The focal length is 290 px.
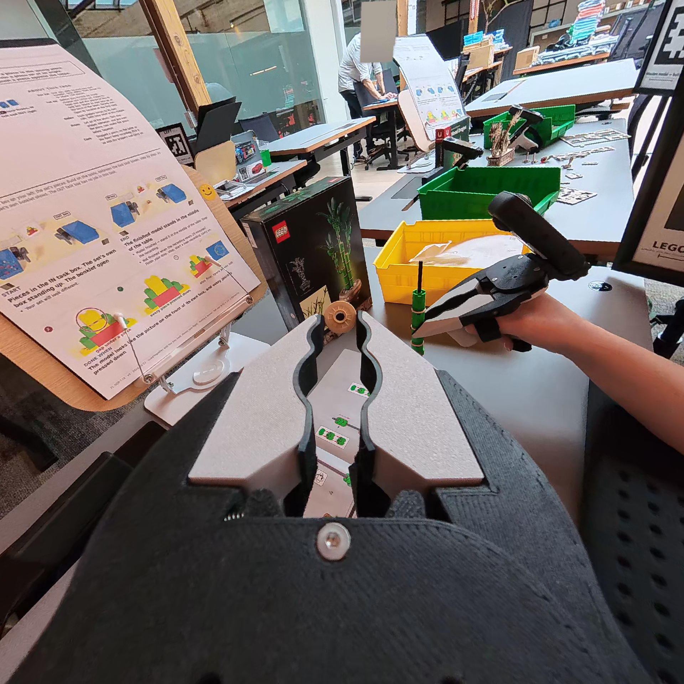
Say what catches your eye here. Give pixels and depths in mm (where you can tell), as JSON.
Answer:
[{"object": "instruction sheet stand", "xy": [111, 222], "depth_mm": 371}, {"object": "stalk", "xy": [418, 314], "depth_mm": 359}, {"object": "open instruction booklet", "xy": [335, 407], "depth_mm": 461}, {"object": "yellow bin", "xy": [436, 255], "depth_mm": 607}, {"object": "green bin", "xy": [488, 192]}]

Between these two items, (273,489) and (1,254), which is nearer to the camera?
(273,489)

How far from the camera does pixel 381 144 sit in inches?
189.65

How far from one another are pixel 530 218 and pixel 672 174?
1.244 ft

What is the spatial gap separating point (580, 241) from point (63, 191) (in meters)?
0.917

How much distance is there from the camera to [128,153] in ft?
1.265

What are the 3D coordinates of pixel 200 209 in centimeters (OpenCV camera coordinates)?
(-22.1, -20.7, 44.8)

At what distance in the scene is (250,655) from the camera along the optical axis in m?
0.039

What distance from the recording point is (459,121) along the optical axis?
1.050 m

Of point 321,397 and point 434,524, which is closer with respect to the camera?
point 434,524

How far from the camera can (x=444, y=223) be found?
66.1cm

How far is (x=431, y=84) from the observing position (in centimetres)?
117.9

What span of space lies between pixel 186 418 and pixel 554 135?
164.1cm

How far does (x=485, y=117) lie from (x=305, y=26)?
17.454 feet

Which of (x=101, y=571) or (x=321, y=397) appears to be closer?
(x=101, y=571)

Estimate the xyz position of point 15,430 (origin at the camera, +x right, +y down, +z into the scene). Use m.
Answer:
(-1.611, 0.435, 1.416)

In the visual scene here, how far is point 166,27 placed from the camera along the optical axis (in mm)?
2166

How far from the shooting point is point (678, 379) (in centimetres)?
29.0
